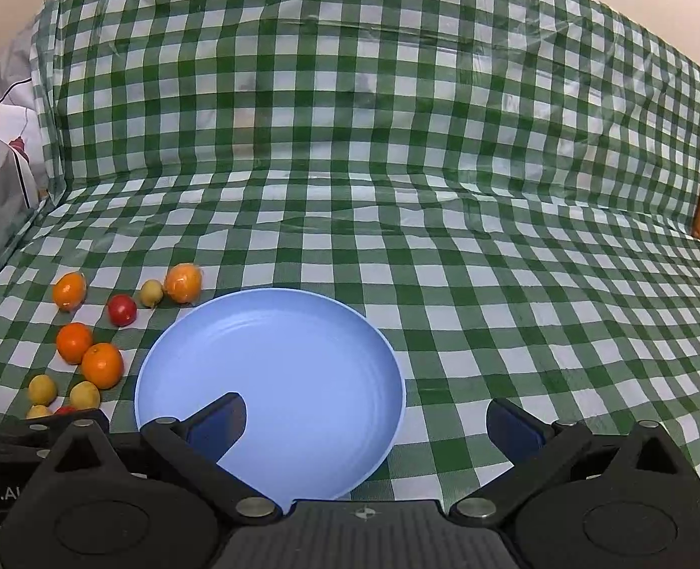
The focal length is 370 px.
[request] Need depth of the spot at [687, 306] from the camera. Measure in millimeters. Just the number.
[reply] 424
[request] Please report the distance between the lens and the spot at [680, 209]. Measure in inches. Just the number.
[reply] 25.1
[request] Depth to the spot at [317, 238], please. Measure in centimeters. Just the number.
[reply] 44.3
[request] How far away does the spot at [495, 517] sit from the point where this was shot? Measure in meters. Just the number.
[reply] 0.051
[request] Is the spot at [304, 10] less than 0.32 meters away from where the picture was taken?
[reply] No.
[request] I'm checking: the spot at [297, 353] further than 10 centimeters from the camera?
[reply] Yes.
